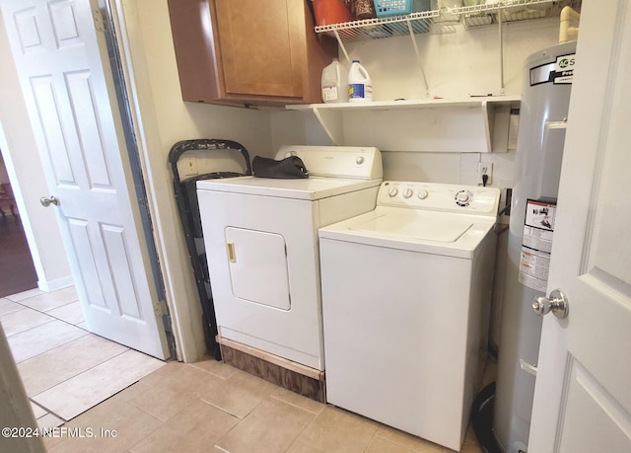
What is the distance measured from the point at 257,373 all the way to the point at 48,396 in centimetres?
111

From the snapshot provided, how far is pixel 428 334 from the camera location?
1316mm

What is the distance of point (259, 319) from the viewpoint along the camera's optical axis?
5.90ft

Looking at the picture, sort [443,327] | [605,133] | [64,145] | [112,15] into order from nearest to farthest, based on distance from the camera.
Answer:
1. [605,133]
2. [443,327]
3. [112,15]
4. [64,145]

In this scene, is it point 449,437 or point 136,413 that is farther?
point 136,413

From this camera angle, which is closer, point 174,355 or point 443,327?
point 443,327

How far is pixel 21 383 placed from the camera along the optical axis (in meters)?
0.55

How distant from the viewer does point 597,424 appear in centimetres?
67

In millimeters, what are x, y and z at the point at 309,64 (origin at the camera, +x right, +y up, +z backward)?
(-34, 861, -1842)

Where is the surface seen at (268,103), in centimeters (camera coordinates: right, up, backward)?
(-28, 74, -207)

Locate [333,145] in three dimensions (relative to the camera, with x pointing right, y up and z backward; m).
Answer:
(0.11, 0.51, -2.18)

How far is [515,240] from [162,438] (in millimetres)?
1685

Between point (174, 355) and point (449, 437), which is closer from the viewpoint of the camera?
point (449, 437)

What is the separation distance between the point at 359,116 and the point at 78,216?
5.98 feet

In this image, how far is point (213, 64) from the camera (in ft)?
5.29

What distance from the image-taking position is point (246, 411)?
1.70 metres

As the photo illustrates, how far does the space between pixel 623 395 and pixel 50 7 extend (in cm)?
263

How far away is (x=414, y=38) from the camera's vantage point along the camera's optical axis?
1.75 metres

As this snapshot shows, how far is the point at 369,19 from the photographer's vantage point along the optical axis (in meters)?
1.71

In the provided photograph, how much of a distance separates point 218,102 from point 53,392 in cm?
183

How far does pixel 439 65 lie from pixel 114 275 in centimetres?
221

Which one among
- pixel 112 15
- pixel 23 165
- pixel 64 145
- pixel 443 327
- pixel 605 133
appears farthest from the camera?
pixel 23 165

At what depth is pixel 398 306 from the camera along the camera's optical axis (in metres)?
1.35
